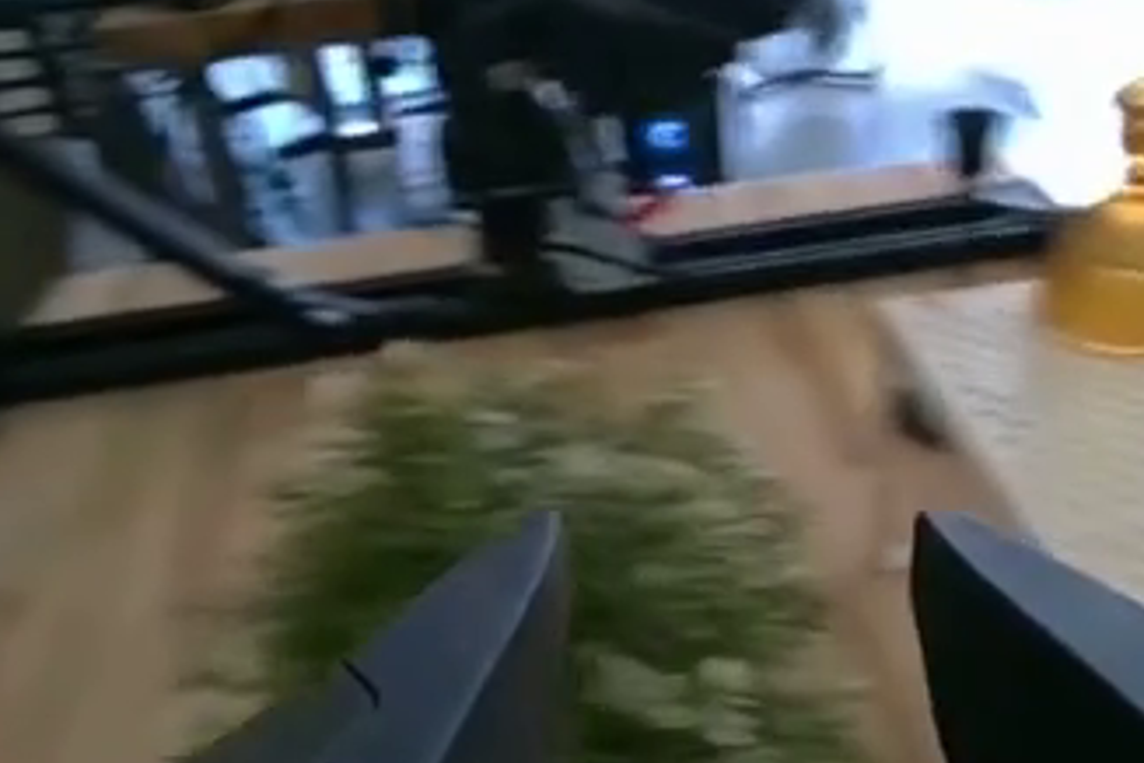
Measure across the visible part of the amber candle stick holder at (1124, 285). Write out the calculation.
True size ≈ 9.5 cm
Opposite edges: (1124, 89), (1124, 351)
Size in the image = 351 − 89 = 262 px
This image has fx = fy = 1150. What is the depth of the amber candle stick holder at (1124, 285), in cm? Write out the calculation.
Depth = focal length × true size / size in the image = 1150 × 9.5 / 262 = 41.7 cm
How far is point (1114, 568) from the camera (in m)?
0.332
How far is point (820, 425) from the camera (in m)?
0.648
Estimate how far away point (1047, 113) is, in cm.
328.9
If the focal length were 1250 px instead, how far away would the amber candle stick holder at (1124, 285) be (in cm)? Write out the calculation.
Depth = focal length × true size / size in the image = 1250 × 9.5 / 262 = 45.3 cm
